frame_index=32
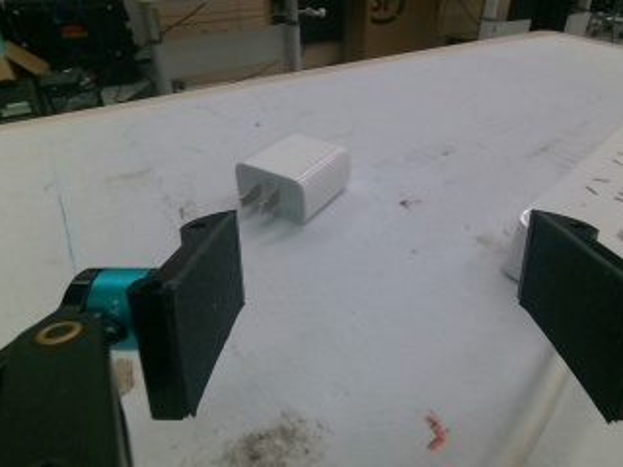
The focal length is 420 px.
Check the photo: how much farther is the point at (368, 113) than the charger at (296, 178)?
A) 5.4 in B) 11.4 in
A
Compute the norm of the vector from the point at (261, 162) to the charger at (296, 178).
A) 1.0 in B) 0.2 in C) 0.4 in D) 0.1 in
A
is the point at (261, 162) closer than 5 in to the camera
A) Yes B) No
B
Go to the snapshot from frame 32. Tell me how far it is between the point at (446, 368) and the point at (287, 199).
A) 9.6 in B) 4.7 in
B
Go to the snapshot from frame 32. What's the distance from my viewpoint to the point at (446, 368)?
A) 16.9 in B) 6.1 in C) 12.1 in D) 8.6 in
B
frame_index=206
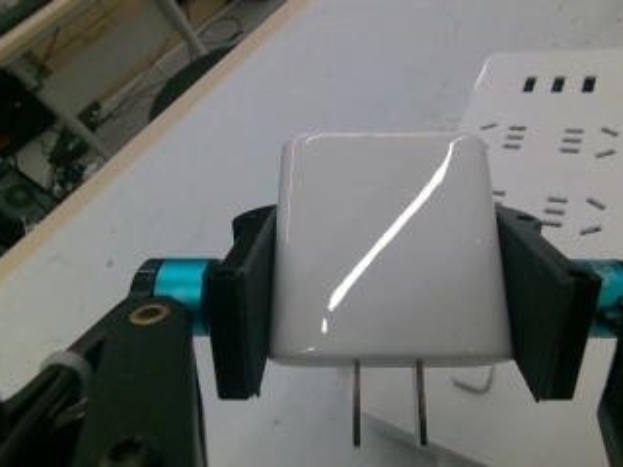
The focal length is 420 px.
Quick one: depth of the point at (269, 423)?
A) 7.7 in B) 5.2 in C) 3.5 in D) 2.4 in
A
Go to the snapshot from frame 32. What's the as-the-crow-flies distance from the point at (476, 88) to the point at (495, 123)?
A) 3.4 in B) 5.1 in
A
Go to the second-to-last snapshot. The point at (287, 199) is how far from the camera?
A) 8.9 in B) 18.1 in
A
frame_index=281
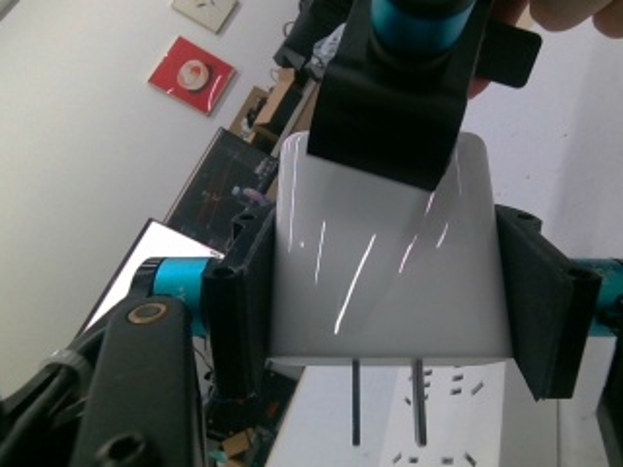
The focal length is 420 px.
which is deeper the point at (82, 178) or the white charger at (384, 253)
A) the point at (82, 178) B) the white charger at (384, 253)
A
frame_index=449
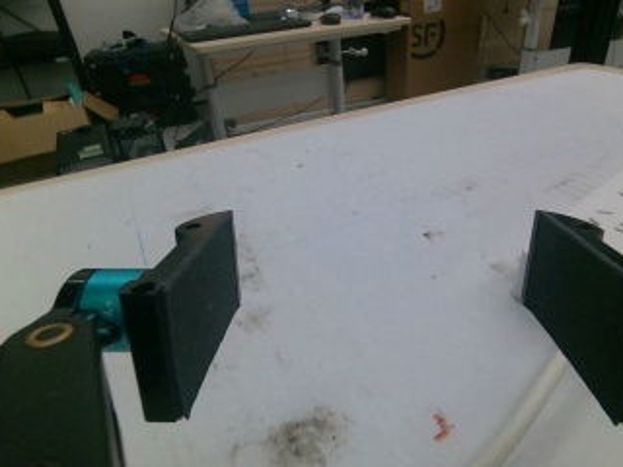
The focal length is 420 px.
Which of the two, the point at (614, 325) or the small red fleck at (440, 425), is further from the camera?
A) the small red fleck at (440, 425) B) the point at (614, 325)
A
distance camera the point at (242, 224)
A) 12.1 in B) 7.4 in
A
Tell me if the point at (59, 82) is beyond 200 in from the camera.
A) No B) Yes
A
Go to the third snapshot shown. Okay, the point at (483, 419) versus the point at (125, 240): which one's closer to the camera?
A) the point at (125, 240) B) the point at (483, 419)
B
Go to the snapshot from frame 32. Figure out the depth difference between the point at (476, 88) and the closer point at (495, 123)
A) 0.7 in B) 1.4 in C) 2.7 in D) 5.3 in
C
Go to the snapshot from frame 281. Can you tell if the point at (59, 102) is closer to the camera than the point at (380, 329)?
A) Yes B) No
B
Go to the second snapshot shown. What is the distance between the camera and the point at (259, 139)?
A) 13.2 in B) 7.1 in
A
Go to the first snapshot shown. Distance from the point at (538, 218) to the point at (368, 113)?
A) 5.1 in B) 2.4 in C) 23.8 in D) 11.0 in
D
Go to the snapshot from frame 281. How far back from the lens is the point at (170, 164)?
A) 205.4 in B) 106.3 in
B
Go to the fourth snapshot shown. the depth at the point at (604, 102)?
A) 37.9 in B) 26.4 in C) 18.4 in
C
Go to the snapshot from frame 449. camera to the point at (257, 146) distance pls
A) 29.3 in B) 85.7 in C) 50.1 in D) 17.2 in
D
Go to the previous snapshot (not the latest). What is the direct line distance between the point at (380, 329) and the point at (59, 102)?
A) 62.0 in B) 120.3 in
B
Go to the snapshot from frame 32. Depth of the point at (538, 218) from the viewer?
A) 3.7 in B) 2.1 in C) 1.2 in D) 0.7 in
A
